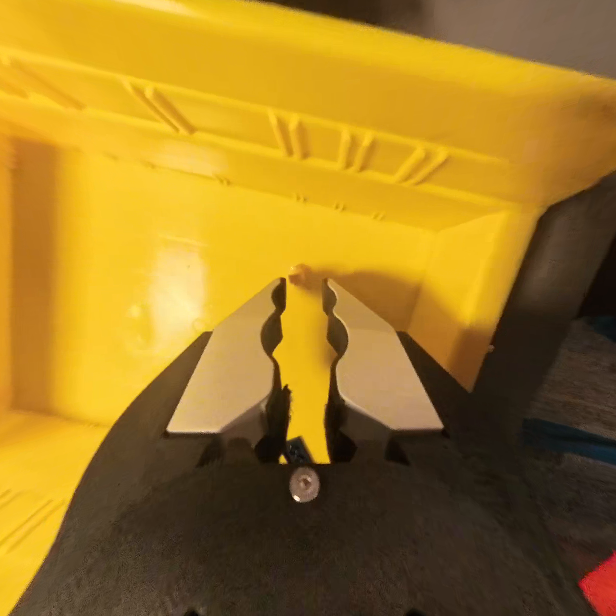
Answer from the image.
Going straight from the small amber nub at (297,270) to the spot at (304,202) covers 4.0 cm.
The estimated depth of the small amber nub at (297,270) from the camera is 15.0 cm.
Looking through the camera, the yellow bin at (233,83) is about 6.8 cm away.
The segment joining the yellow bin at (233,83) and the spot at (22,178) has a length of 17.5 cm.
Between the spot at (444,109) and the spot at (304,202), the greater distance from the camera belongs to the spot at (304,202).
